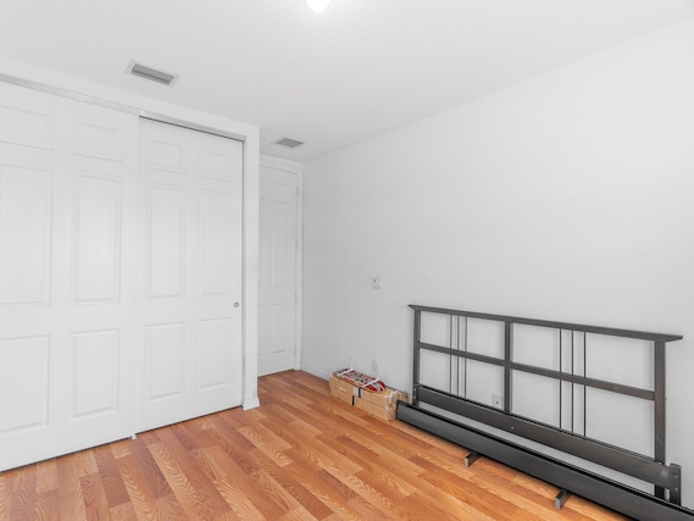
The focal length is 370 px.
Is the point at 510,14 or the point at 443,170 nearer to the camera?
the point at 510,14

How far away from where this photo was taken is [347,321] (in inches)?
156

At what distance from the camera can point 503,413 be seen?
259 centimetres

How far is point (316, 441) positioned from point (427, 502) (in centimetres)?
96

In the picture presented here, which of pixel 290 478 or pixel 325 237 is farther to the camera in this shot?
pixel 325 237

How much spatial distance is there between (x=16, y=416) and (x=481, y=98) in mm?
3884

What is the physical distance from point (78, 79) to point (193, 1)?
128 centimetres

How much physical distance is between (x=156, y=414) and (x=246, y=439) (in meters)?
0.78

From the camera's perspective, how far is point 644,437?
211 centimetres

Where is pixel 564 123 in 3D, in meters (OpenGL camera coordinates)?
(1.38, 0.87, -2.42)

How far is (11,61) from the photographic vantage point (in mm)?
2215

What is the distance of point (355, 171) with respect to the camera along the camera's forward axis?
389 centimetres

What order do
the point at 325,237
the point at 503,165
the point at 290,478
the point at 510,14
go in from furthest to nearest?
the point at 325,237
the point at 503,165
the point at 290,478
the point at 510,14

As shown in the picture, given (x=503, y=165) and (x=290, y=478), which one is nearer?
(x=290, y=478)

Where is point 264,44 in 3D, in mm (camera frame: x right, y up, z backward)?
(-491, 1270, -2146)

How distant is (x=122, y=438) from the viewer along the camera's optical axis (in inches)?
105

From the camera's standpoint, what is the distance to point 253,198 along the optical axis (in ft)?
11.0

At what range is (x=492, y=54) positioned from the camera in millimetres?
2276

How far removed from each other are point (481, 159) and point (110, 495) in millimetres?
3278

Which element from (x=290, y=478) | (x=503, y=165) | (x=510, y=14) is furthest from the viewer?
(x=503, y=165)

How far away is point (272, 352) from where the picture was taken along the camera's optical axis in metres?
4.35

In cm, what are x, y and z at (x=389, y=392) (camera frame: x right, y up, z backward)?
(37, -116, -327)

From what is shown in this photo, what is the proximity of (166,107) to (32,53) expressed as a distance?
33.8 inches
